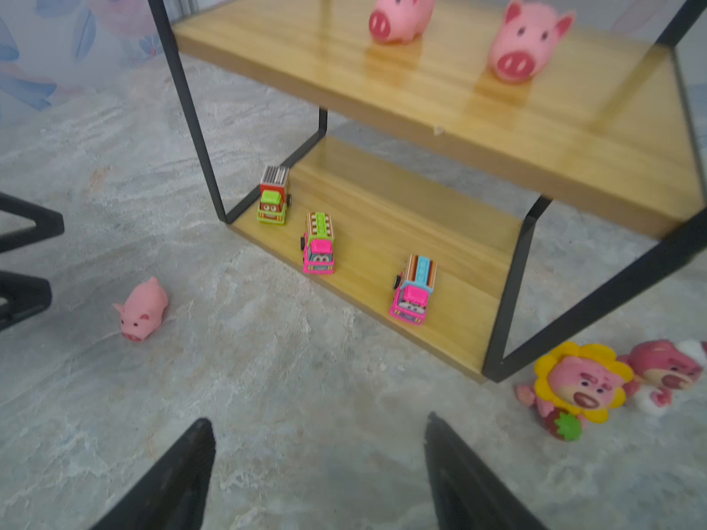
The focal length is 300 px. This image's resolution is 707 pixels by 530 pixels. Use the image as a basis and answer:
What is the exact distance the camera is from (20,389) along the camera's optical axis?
20.3 centimetres

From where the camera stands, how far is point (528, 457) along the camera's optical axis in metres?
0.238

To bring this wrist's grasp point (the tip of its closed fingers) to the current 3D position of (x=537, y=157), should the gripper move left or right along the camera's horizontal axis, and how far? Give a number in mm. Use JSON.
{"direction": "right", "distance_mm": 90}

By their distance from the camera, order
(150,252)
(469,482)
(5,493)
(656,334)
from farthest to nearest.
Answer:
(656,334)
(150,252)
(5,493)
(469,482)

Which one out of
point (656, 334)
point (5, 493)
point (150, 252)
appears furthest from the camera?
point (656, 334)

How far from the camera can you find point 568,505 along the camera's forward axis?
22.5 cm

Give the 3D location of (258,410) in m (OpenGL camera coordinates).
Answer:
(-0.075, -0.106, -0.225)

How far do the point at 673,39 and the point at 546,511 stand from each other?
0.316m

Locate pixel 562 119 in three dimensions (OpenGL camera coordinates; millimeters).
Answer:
(101, 67, -159)

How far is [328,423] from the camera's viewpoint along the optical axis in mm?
227

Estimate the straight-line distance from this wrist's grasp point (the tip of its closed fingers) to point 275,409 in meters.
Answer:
0.153

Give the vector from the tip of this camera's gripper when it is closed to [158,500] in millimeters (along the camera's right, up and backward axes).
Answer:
(-29, 3, 34)

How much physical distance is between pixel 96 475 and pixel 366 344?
0.705 ft

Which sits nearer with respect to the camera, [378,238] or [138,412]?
[138,412]

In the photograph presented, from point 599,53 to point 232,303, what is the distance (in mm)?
325

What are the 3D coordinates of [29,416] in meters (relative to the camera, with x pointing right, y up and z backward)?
(-0.243, -0.107, -0.196)

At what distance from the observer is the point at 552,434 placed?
0.237 meters

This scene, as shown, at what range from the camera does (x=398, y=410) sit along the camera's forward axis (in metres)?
0.241

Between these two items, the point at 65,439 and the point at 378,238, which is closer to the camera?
the point at 65,439

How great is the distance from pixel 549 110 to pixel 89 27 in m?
0.700

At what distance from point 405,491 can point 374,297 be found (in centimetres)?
13.9

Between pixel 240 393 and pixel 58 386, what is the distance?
14.4cm

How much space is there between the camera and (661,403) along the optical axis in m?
0.250

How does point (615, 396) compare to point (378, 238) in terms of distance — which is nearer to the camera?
point (615, 396)

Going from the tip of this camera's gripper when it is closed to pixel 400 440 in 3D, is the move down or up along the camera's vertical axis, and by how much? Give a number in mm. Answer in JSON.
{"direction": "down", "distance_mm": 73}

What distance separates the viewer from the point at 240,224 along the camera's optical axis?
1.019 feet

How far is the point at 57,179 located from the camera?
326mm
